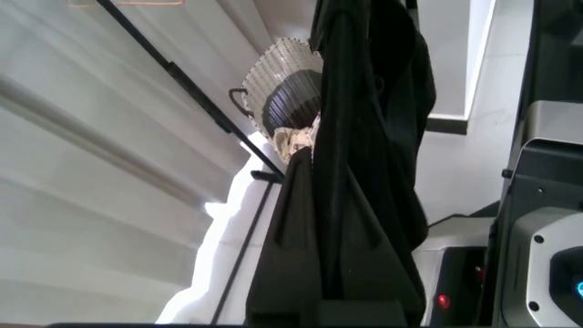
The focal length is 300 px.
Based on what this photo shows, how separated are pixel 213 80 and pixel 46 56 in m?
0.570

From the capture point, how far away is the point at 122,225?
3.361ft

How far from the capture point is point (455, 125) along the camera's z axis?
3.496 feet

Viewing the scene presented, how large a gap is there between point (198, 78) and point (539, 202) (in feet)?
3.794

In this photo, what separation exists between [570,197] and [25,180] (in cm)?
111.8

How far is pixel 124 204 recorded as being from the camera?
40.38 inches

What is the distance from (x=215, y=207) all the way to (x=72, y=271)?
0.591 m

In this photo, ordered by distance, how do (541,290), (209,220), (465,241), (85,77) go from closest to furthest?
(541,290)
(465,241)
(85,77)
(209,220)

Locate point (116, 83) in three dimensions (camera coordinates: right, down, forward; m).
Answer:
(-0.568, -0.273, 0.965)

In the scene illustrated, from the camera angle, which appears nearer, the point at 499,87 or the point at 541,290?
the point at 541,290

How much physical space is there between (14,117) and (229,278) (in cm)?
88.8

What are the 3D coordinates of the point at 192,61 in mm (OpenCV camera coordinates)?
(-378, -413, 1159)

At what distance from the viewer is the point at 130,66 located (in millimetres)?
987

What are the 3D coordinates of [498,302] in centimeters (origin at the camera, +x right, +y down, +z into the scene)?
(19.5, 12.6, 27.0)

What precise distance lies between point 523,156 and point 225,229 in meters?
1.204

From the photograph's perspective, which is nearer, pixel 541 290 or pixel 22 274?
pixel 541 290

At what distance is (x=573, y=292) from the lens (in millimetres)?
242

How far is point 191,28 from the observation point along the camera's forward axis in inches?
44.66

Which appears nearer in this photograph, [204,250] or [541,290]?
[541,290]

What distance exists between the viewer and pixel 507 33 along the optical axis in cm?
122.6

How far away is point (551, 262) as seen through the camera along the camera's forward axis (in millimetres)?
255

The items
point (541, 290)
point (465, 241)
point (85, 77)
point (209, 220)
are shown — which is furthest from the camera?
point (209, 220)

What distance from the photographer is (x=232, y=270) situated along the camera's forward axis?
1.238 metres
